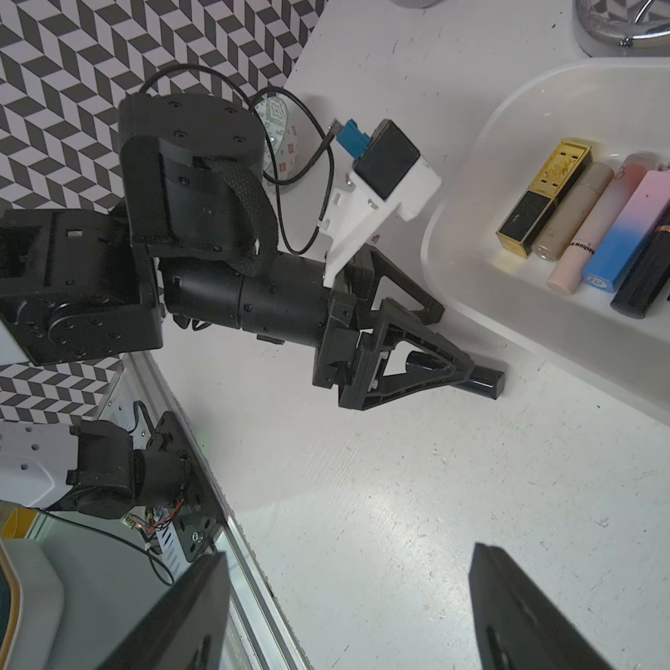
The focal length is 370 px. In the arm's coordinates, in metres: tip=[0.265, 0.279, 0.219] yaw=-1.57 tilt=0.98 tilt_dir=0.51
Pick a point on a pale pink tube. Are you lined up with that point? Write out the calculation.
Pale pink tube: pixel (563, 280)
Where the gripper would land, going straight down: (509, 524)
Gap right in the image ≈ 0.059 m
Gap up in the image ≈ 0.147 m
Image right, in the arm's axes = (cos(yaw), sin(yaw)) = (cos(-1.57), sin(-1.57)) = (0.001, -1.000)
Image up, in the arm's axes = (-sin(yaw), cos(yaw)) = (1.000, 0.001)
Move = gap right × image right + gap up × image up = 0.059 × (0.001, -1.000) + 0.147 × (1.000, 0.001) = (0.147, -0.059) m
New position = tip + move = (0.265, 0.279) + (0.147, -0.059) = (0.412, 0.220) m
Length of the move = √(0.147² + (-0.059)²) = 0.158 m
Lined up (within 0.02 m)? 0.158 ≥ 0.02, so no
